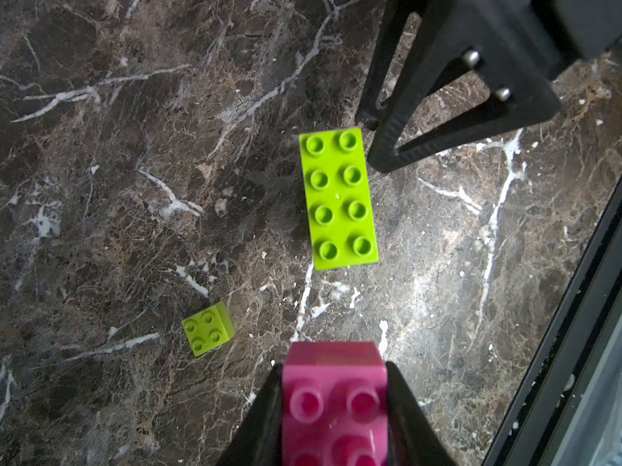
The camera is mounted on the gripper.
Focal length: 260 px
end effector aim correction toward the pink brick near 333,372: 1 millimeter to the right, 16 millimeters up
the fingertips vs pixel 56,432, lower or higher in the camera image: higher
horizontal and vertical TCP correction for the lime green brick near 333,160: 2 millimeters to the right, 57 millimeters up
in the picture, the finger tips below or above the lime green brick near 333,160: below
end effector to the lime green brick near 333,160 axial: 65 millimeters
